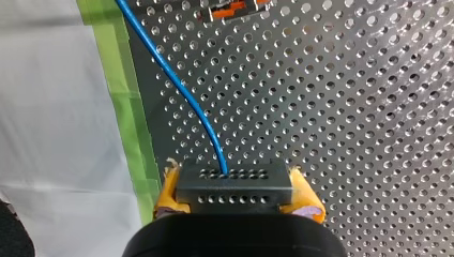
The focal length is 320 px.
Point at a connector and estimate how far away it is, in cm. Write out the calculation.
Position in the image: (233, 181)
Edge pixels: (177, 185), (290, 187)
Size in pixels = √((290 - 177)² + (187 - 185)²) = 113 px
Actual size ≈ 4.2 cm
Distance from the camera = focal length · actual size / size in pixels = 320 · 4.2 / 113 = 11.9 cm
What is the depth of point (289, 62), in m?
0.340
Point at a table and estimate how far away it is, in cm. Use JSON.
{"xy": [348, 107], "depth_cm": 34.9}
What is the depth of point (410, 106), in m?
0.336
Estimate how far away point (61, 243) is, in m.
0.567
